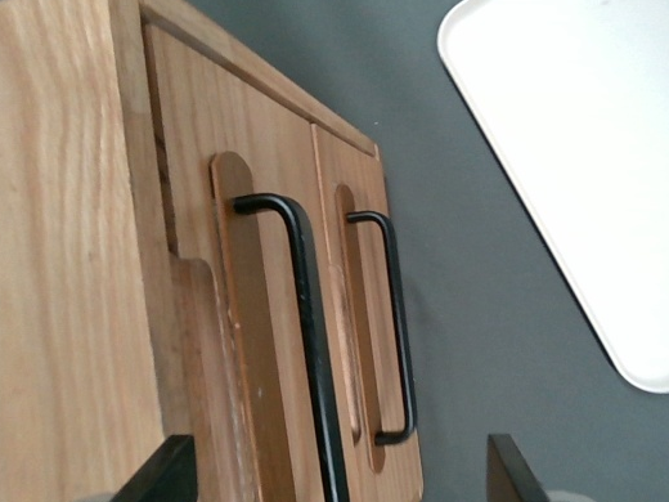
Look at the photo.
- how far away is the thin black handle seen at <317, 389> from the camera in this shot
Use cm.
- 22.1 cm
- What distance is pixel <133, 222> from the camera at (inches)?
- 6.9 in
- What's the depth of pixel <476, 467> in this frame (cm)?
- 46.0 cm
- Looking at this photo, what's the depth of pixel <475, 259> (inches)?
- 18.1 in
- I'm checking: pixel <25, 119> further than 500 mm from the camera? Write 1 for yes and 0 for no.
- 0
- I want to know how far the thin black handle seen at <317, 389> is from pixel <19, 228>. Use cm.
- 13.7 cm
